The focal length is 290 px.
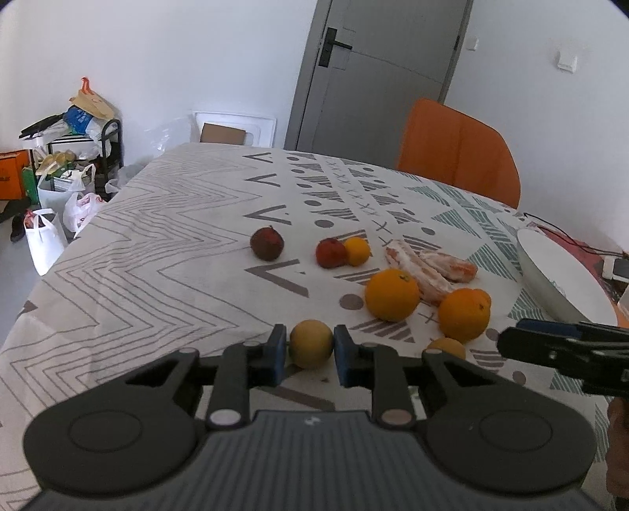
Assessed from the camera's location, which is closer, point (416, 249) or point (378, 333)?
point (378, 333)

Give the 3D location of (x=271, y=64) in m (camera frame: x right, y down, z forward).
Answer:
(-0.212, -1.036, 1.262)

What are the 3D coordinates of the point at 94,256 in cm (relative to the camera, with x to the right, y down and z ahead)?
(-16.5, -0.5, 17.7)

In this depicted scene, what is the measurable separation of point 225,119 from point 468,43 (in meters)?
1.491

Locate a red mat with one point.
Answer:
[570,243]

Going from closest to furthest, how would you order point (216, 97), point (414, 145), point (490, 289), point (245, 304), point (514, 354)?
1. point (514, 354)
2. point (245, 304)
3. point (490, 289)
4. point (414, 145)
5. point (216, 97)

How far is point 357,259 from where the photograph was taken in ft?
0.775

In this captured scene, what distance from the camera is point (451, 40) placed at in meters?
1.210

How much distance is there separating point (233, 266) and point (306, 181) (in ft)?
0.625

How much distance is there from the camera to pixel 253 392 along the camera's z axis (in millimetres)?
138

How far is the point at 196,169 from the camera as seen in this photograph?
1.078 feet

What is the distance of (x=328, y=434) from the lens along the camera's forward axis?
0.054 metres

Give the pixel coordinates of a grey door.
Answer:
(377,75)

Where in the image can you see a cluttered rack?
[66,157]

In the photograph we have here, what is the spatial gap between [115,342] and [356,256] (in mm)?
186

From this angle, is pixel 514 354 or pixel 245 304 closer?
pixel 514 354

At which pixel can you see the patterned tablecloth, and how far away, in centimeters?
(165,251), 20.1 centimeters

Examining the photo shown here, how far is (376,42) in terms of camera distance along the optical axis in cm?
122.4

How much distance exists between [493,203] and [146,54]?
170.4 cm

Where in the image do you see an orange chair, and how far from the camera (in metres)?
[456,153], 0.741 metres

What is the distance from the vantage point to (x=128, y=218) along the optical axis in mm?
222

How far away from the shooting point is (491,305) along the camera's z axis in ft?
0.793

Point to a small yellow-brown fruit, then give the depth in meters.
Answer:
[311, 344], 0.134 meters
